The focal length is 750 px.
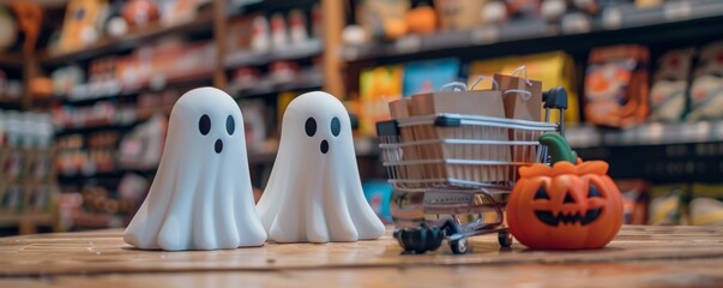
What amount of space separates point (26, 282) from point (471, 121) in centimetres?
53

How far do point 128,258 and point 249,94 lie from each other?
3010 millimetres

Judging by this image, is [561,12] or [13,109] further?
[13,109]

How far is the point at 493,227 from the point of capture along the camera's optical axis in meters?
0.98

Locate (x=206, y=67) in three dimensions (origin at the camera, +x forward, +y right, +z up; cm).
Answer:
(405, -83, 41)

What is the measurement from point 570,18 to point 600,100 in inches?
11.4

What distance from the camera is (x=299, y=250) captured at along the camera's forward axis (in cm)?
96

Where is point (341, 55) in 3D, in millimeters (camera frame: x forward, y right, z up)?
(3236, -88, 378)

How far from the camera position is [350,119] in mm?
1170

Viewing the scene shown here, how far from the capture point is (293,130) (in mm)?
1106

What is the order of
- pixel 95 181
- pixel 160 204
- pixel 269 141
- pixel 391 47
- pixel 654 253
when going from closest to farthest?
pixel 654 253 → pixel 160 204 → pixel 391 47 → pixel 269 141 → pixel 95 181

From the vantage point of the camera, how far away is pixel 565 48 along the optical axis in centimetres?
291

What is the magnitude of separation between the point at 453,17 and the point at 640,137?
91 cm

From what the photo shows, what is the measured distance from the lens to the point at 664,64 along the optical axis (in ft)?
8.46

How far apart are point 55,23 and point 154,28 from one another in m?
1.66

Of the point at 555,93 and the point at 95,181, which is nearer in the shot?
the point at 555,93

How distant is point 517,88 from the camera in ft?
3.30

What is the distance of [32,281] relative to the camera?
66cm

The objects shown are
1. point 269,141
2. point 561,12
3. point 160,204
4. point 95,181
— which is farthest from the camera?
point 95,181

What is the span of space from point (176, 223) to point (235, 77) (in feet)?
9.82

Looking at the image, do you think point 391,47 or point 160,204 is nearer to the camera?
point 160,204

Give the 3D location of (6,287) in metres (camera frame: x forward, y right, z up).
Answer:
(0.61, -0.29, -0.12)

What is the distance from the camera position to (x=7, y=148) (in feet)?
10.0
